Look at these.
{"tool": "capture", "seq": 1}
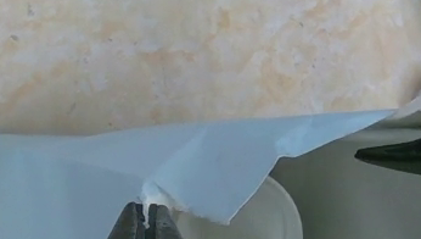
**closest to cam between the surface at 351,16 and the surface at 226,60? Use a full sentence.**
Of the surface at 351,16 and the surface at 226,60, the lower depth value goes to the surface at 226,60.

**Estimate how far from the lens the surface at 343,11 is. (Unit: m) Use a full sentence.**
The surface at 343,11 lies at roughly 0.565 m from the camera.

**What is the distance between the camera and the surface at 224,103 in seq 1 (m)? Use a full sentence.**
Looking through the camera, the surface at 224,103 in seq 1 is about 0.482 m away.

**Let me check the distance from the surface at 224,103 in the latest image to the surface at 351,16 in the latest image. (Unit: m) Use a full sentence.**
Going straight from the surface at 224,103 in the latest image to the surface at 351,16 in the latest image covers 0.183 m.

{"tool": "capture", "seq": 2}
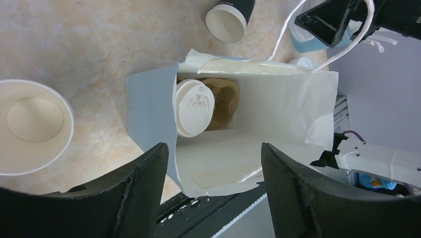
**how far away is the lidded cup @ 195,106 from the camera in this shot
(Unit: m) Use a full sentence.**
From where the picture was taken, the lidded cup @ 195,106 is about 0.328 m away.

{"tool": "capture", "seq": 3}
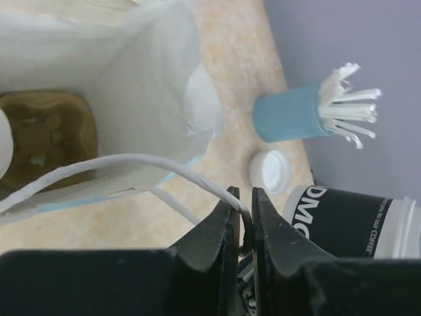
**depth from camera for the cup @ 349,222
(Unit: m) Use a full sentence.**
Relative to the camera, the cup @ 349,222 sits at a depth of 0.266 m.

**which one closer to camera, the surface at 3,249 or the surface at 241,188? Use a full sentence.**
Between the surface at 3,249 and the surface at 241,188, the lens is nearest to the surface at 3,249.

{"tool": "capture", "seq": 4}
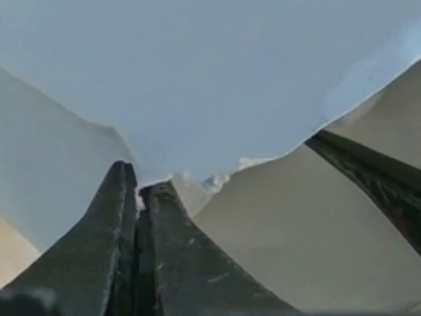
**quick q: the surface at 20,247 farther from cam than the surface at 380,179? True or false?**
True

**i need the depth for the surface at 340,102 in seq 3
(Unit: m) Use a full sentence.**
The camera is separated from the surface at 340,102 in seq 3 by 0.612 m.

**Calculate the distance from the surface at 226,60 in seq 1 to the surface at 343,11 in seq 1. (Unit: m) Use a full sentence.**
The 3D distance between the surface at 226,60 in seq 1 and the surface at 343,11 in seq 1 comes to 0.154 m.

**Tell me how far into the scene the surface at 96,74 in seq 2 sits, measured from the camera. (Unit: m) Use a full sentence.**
The surface at 96,74 in seq 2 appears at a camera distance of 0.366 m.

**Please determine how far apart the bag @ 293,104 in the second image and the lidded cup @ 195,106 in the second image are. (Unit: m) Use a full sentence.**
Measured in 3D, the distance from the bag @ 293,104 in the second image to the lidded cup @ 195,106 in the second image is 0.149 m.

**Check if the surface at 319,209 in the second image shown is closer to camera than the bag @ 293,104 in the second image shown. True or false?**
True

